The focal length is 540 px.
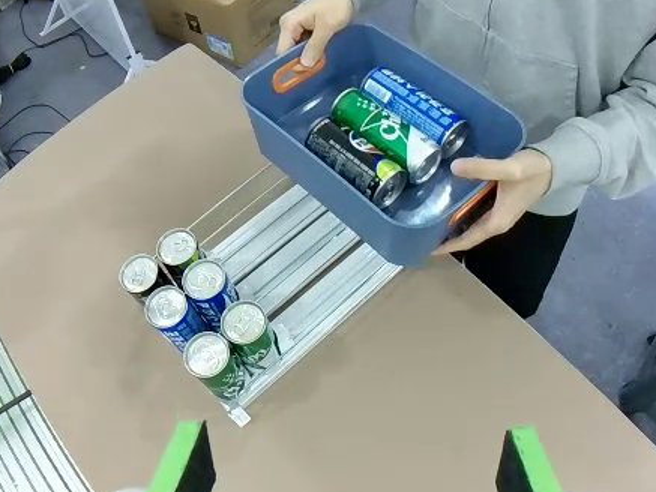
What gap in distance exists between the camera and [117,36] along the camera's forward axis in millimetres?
1904

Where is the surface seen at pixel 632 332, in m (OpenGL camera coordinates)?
(1.031, -0.278, -1.606)

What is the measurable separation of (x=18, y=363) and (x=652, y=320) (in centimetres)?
183.6

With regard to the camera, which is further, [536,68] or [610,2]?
[536,68]

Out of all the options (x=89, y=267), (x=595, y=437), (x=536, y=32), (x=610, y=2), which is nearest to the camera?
(x=610, y=2)

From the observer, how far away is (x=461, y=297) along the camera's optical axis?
733 mm

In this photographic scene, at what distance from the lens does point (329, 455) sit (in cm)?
64.2

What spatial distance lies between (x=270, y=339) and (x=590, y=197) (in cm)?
164.4

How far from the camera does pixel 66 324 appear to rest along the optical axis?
0.75 m

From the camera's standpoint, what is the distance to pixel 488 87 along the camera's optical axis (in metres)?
0.65

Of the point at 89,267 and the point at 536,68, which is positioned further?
the point at 89,267

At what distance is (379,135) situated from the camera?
0.57 meters

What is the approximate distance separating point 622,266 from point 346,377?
4.758ft

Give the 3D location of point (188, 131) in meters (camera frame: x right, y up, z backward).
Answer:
(-0.243, 0.202, -0.906)

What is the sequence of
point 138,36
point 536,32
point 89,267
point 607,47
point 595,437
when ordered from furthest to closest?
point 138,36, point 89,267, point 595,437, point 536,32, point 607,47

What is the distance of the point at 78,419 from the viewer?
0.68m

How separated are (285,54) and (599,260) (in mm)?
1534

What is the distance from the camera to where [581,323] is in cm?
163.3

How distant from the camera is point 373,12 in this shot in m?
2.35

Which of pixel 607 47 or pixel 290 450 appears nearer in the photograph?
pixel 607 47

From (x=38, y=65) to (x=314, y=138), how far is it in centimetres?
242.7

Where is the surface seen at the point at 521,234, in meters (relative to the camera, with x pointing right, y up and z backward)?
(0.314, 0.021, -0.840)

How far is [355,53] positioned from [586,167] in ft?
1.04
